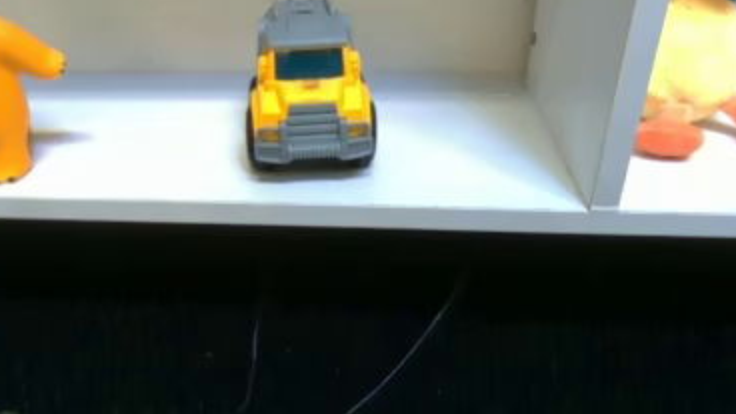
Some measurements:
How far off is the spot at pixel (257, 219) from whoever took this picture? Answer in a sentence.
The spot at pixel (257, 219) is at a depth of 11.9 inches.
Depth estimate for the spot at pixel (21, 167), please. Answer in a sentence.
The camera depth at the spot at pixel (21, 167) is 12.5 inches.
Tell me the distance between the camera and the spot at pixel (699, 389). Answer in a sentence.
The range from the camera to the spot at pixel (699, 389) is 12.8 inches.
What is the Euclidean distance between the spot at pixel (99, 249) and the spot at pixel (257, 219)? Reply in plain English.
Straight-line distance, the spot at pixel (99, 249) to the spot at pixel (257, 219): 7.3 inches.
From the spot at pixel (173, 135), how far is the spot at pixel (21, 167)? Answer in a sentence.
The 3D distance between the spot at pixel (173, 135) and the spot at pixel (21, 167) comes to 3.4 inches.
